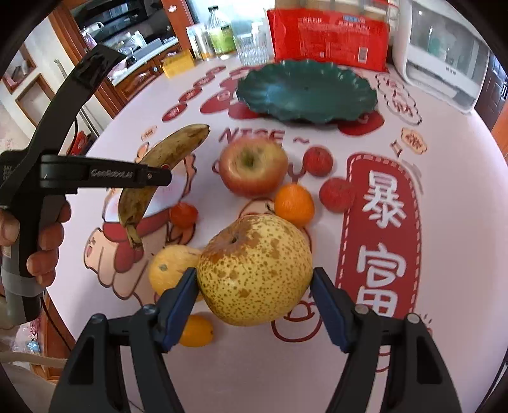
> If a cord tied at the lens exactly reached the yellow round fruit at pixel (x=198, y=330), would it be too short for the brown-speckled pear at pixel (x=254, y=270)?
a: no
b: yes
a: no
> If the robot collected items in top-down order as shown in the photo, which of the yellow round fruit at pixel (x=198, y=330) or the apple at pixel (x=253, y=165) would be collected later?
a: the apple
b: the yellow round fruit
b: the yellow round fruit
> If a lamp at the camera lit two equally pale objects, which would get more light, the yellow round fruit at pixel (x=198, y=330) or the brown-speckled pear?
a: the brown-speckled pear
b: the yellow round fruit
a: the brown-speckled pear
